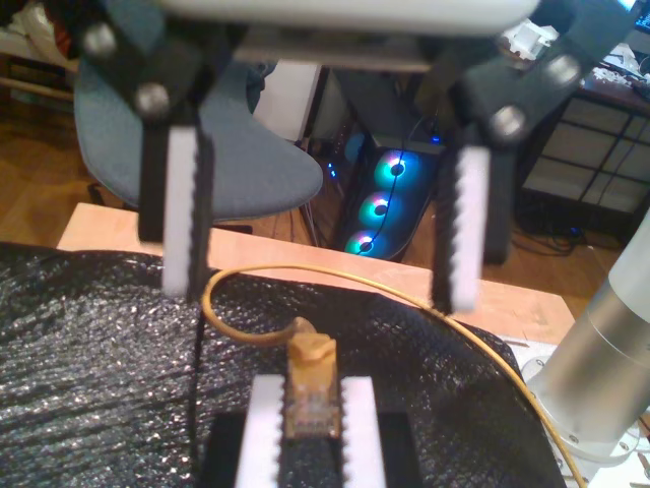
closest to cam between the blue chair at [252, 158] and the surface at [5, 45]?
the blue chair at [252, 158]

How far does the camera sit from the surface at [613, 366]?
approx. 49.5 centimeters

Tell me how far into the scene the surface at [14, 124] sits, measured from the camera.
approx. 187.2 centimeters

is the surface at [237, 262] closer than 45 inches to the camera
yes

